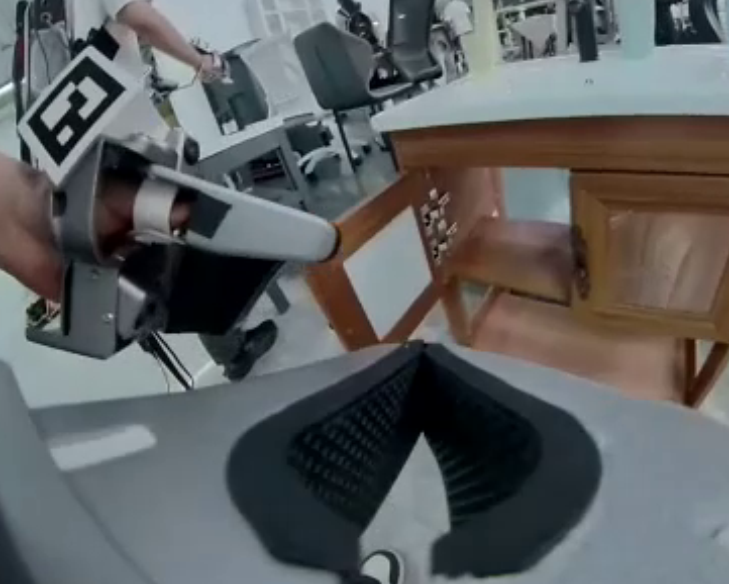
In camera coordinates, the cabinet door at pixel x=683, y=249 has a depth of 26.6cm.
In camera coordinates, the dark handle at pixel x=582, y=253 has a depth of 37.0cm.
In camera coordinates, pixel x=536, y=140 has a depth of 30.2cm.
In camera coordinates, pixel x=501, y=275 has a depth of 56.2cm.
In camera coordinates, pixel x=412, y=23 has a depth of 133.2cm.
In camera coordinates, pixel x=659, y=322 has a depth of 35.7cm.
Taking depth into account, pixel x=350, y=197 and pixel x=659, y=322 are 145.3cm apart.
Of pixel x=350, y=197 and pixel x=641, y=138, the lower depth value goes to pixel x=641, y=138.
